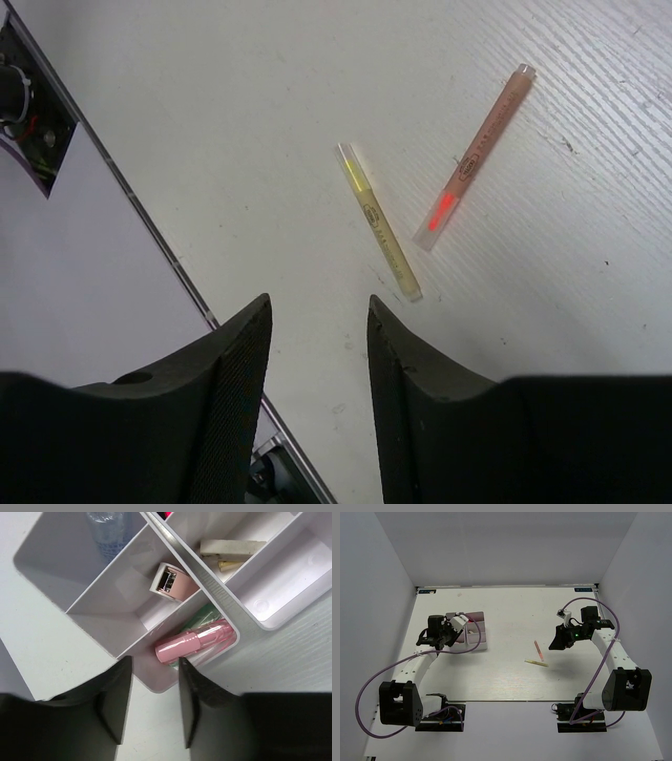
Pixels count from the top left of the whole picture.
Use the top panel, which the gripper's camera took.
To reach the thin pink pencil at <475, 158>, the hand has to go right.
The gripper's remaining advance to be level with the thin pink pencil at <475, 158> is 5 inches.
